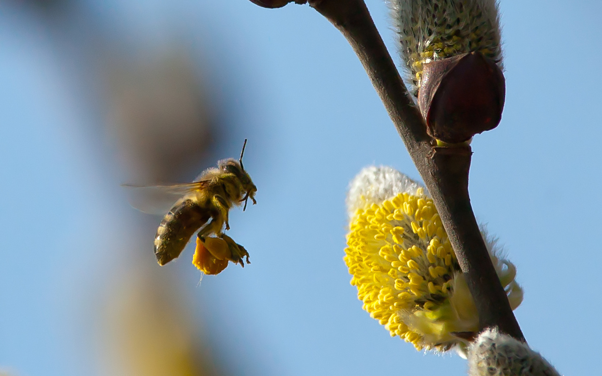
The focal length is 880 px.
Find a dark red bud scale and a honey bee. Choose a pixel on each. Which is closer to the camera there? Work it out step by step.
Dark red bud scale: at (461, 96), depth ≈ 7.4 cm
Honey bee: at (203, 211), depth ≈ 9.6 cm
Comparison: 7.4 < 9.6
Closer: dark red bud scale
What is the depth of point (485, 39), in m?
0.08
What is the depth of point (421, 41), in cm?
8.0
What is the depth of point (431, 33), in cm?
7.9
